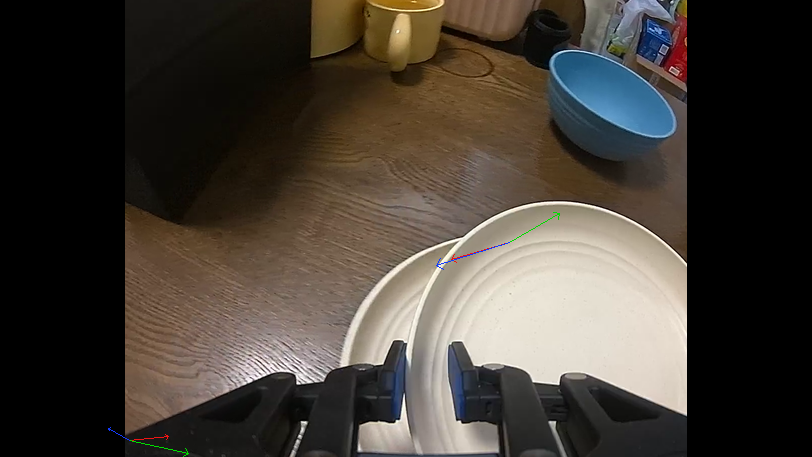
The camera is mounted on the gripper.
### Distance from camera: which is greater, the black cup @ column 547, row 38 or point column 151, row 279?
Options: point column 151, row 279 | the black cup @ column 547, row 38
the black cup @ column 547, row 38

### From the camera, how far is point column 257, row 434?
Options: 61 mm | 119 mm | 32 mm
61 mm

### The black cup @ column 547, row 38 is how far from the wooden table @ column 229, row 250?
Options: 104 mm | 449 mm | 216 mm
449 mm

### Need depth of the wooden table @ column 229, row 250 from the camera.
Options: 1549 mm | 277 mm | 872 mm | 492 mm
277 mm

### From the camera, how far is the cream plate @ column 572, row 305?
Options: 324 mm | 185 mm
185 mm

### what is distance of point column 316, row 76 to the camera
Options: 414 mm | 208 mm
414 mm

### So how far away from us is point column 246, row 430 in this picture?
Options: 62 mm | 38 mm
62 mm

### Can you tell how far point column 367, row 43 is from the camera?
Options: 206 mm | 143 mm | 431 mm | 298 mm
431 mm

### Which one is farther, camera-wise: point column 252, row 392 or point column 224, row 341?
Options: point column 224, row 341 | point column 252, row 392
point column 224, row 341

